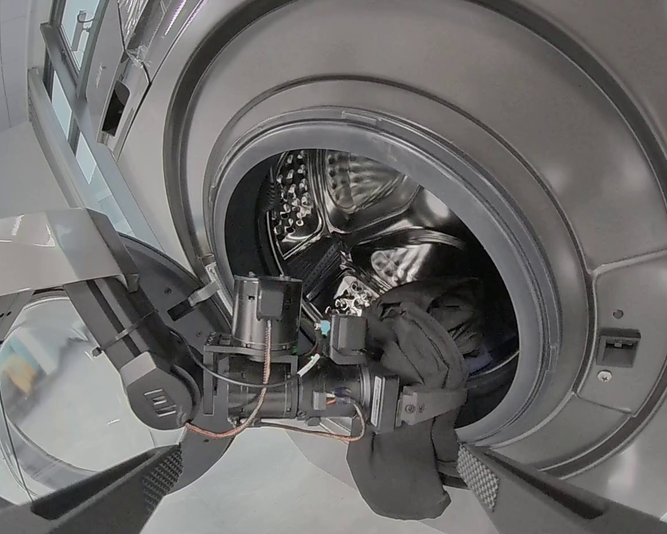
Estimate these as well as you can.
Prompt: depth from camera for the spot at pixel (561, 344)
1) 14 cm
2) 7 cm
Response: 1)

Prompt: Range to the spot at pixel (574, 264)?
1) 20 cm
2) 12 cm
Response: 2)

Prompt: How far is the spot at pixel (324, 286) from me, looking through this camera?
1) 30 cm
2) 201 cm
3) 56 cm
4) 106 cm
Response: 3)

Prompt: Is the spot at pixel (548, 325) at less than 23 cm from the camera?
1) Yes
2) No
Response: 1)

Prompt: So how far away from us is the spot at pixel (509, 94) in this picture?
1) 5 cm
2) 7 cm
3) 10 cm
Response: 3)

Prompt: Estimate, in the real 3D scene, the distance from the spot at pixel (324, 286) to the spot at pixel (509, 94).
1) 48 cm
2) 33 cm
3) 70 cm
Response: 1)

